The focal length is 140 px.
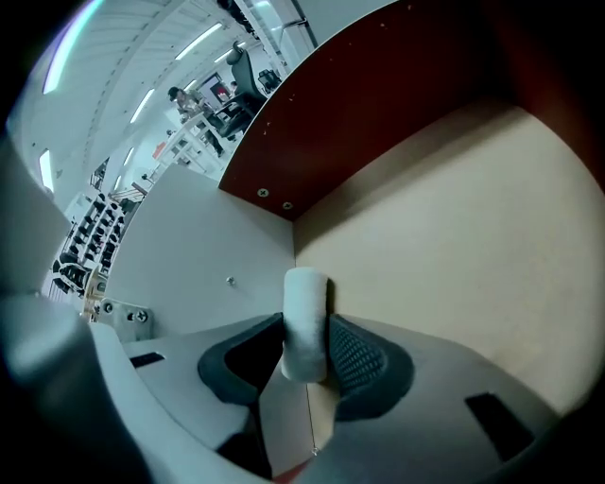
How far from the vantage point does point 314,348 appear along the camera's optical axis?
0.09m

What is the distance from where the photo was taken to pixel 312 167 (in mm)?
119

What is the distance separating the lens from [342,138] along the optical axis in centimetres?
9.5

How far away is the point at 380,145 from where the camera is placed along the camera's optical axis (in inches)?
3.84

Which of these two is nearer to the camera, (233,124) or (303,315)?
(303,315)

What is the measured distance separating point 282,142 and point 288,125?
15mm

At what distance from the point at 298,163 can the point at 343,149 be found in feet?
0.13

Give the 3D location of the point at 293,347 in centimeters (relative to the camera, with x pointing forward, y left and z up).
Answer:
(9.1, 0.7, -7.6)

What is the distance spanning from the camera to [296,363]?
0.09 m

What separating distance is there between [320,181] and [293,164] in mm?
32

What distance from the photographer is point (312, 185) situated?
5.31 inches

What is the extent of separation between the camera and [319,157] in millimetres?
110

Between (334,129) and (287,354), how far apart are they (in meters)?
0.17

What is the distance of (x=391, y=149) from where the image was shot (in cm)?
9.9

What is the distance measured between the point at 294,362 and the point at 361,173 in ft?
0.55

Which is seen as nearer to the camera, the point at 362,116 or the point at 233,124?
the point at 362,116

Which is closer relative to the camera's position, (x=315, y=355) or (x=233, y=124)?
(x=315, y=355)

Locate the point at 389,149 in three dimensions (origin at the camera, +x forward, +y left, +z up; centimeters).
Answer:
(10.0, -7.6, 8.3)

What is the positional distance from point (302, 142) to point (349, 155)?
42 mm

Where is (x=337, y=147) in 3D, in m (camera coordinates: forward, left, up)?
(0.103, -0.028, 0.079)

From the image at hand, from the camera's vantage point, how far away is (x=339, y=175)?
125mm
